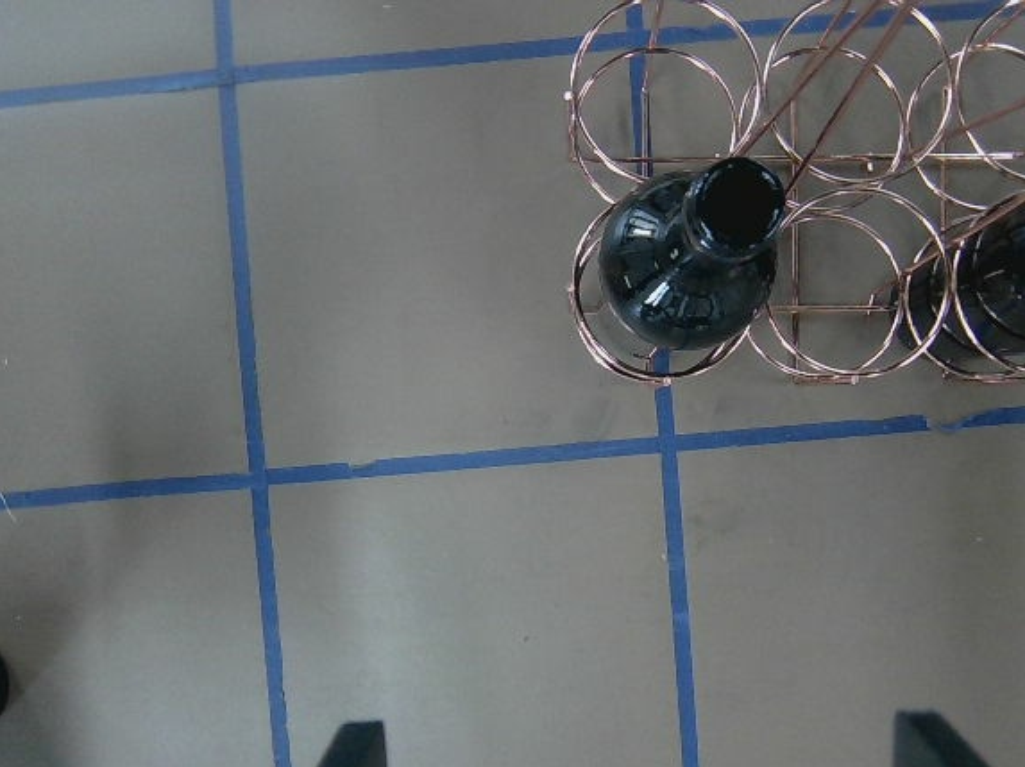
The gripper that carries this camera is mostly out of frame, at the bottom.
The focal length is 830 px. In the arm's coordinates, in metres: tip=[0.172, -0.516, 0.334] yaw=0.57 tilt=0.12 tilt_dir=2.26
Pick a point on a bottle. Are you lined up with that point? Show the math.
Bottle: at (673, 299)
Spot straight below the gripper: (604, 544)
Offset right in the image ≈ 0.025 m
Offset up in the image ≈ 0.113 m
Image right, in the arm's axes = (cos(yaw), sin(yaw)) = (cos(0.57), sin(0.57)) = (0.842, 0.540)
Image up, in the arm's axes = (-sin(yaw), cos(yaw)) = (-0.540, 0.842)
Move = offset right × image right + offset up × image up = 0.025 × (0.842, 0.540) + 0.113 × (-0.540, 0.842) = (-0.040, 0.109) m
Target = tip + move = (0.172, -0.516) + (-0.040, 0.109) = (0.132, -0.407) m
Length of the move = √((-0.040)² + 0.109²) = 0.116 m
Lined up (within 0.02 m)? 0.116 ≥ 0.02, so no
